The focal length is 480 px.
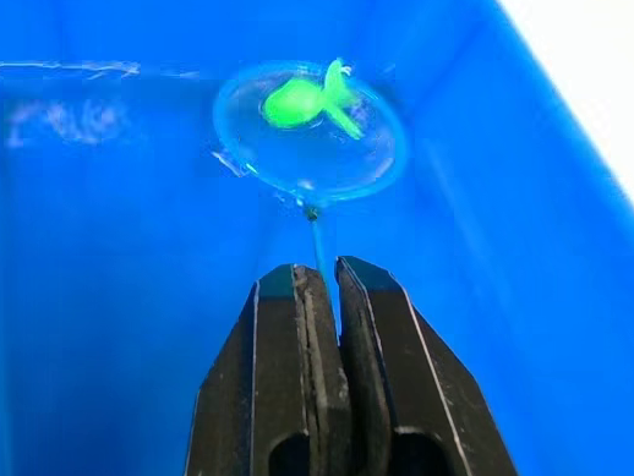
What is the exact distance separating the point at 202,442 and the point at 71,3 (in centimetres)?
16.6

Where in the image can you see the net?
[310,151]

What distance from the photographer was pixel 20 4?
155 millimetres

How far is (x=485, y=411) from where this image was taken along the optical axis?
0.201ft

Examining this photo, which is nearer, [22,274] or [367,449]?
[367,449]

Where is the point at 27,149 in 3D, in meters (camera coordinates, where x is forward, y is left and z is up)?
(0.167, 0.105, 0.032)

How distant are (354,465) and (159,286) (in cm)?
11.0

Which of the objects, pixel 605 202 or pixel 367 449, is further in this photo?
pixel 605 202

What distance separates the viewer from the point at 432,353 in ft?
0.218

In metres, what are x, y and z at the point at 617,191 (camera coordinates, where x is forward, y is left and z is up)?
(0.147, -0.091, 0.014)

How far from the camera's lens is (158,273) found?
159 mm

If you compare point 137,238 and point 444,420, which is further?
point 137,238

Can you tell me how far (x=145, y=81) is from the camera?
0.623 ft

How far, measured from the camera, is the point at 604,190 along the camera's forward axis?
0.148 meters

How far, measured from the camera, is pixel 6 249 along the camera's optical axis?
149 millimetres

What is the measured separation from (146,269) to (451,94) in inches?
5.58

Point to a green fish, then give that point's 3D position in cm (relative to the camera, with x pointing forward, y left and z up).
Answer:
(305,98), at (17.9, 0.5, 5.2)

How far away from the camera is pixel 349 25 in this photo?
0.202 meters
